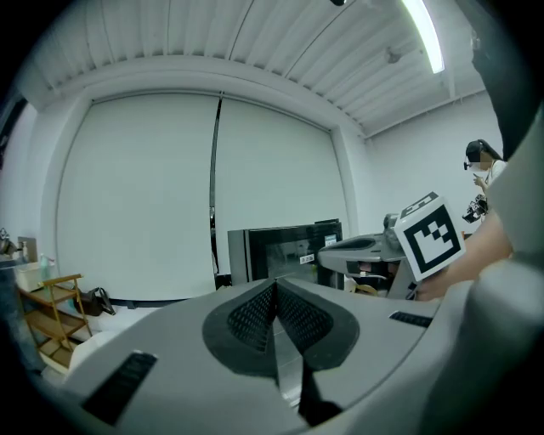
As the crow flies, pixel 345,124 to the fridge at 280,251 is 2.6 m.
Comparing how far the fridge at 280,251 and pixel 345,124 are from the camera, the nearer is the fridge at 280,251.
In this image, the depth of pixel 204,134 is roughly 1.0 m.
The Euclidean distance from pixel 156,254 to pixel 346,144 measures 2.7 m.
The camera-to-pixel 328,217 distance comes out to 1.6 m.
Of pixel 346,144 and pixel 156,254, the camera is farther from pixel 346,144.
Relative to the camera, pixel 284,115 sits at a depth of 1.5 m.
